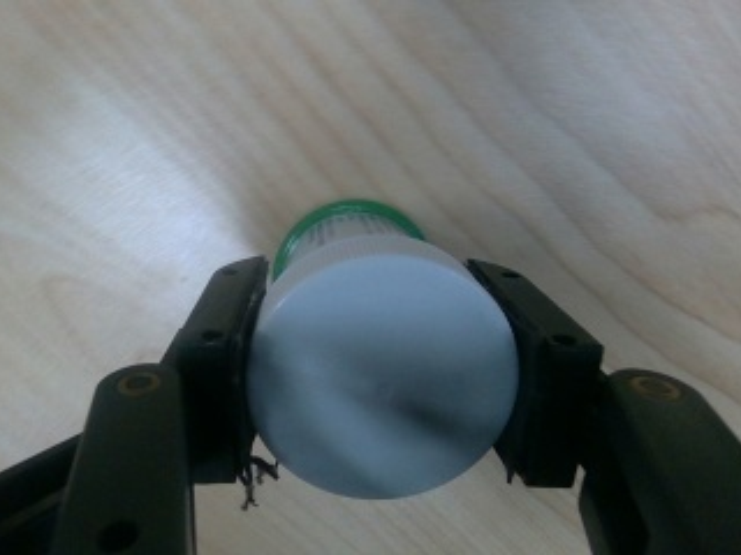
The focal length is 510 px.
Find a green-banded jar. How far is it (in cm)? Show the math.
Pixel: (380, 371)
Endpoints: (345, 493), (423, 239)
Apparent span = √((423 - 345)² + (493 - 239)²) = 266 px
Actual span ≈ 4.3 cm
Distance = focal length × actual span / apparent span = 510 × 4.3 / 266 = 8.2 cm
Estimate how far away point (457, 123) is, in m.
0.115
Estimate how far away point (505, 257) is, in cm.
12.4
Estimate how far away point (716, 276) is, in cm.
12.6
